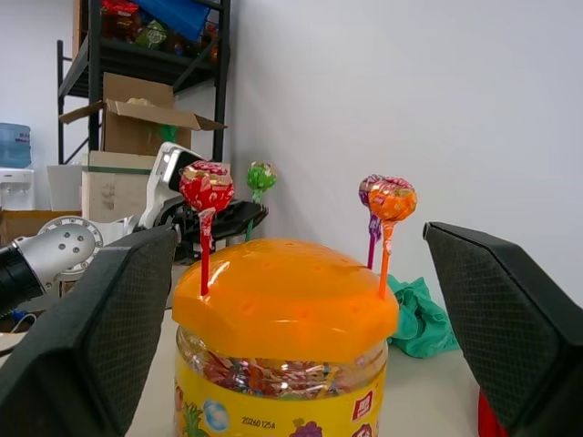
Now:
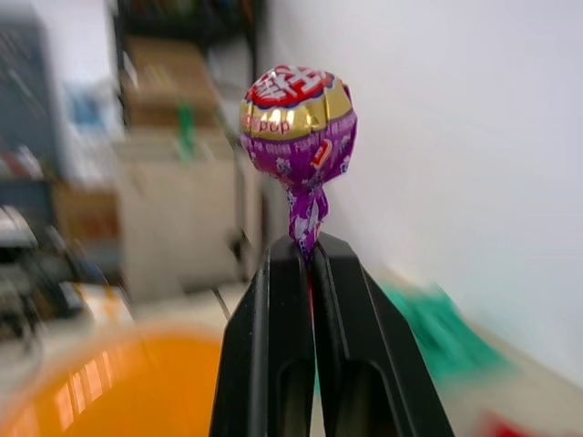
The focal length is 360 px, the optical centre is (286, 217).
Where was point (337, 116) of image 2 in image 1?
moved
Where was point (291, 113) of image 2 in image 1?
moved
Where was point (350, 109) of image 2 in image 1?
moved
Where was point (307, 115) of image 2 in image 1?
moved
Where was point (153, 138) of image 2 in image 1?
[129, 158]
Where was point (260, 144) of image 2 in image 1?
moved
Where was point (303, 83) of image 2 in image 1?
moved
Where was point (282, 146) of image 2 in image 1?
moved
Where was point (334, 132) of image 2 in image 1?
moved
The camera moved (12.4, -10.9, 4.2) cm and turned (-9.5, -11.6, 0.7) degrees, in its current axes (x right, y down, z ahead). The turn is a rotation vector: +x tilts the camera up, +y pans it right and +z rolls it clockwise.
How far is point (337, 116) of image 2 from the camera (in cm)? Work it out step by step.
Same point in image 1: it moved, so can't triangulate
Depth ~ 8.1 cm
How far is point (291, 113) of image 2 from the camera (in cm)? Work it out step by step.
Same point in image 1: it moved, so can't triangulate
Depth ~ 7.8 cm
